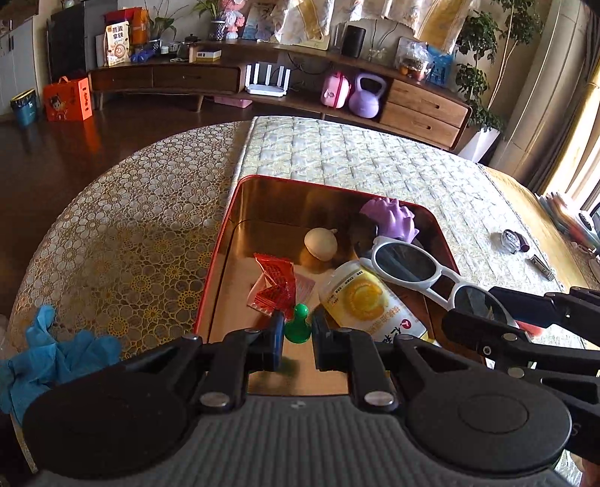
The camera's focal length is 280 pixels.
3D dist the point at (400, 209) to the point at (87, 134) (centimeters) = 187.3
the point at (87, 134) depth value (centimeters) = 127.5
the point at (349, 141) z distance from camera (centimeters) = 44.1
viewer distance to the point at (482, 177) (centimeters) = 50.3
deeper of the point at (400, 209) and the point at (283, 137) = point at (283, 137)
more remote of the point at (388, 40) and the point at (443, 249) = point at (388, 40)
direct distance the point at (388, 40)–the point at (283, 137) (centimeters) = 161.8
